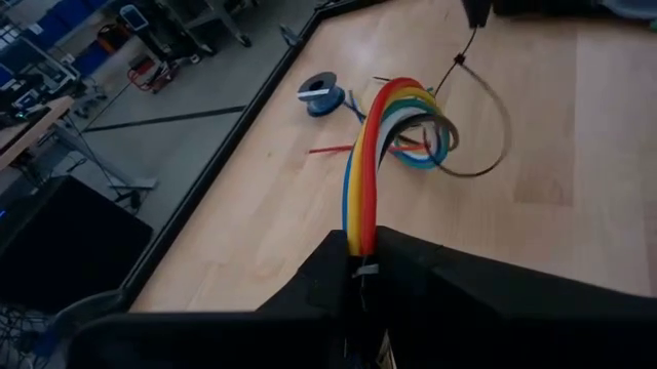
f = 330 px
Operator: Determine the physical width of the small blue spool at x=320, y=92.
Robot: roughly 53 mm
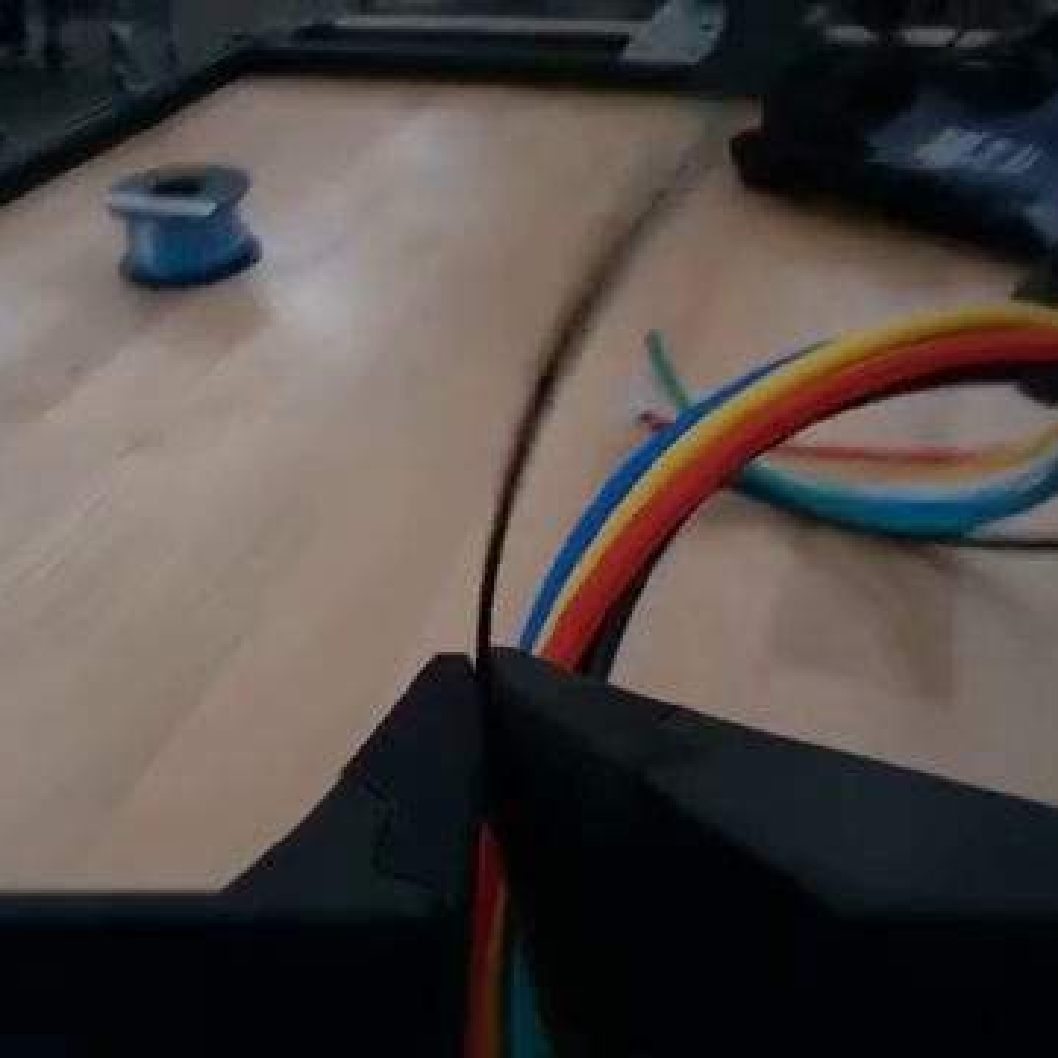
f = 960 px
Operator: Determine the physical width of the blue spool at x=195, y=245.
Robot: roughly 49 mm
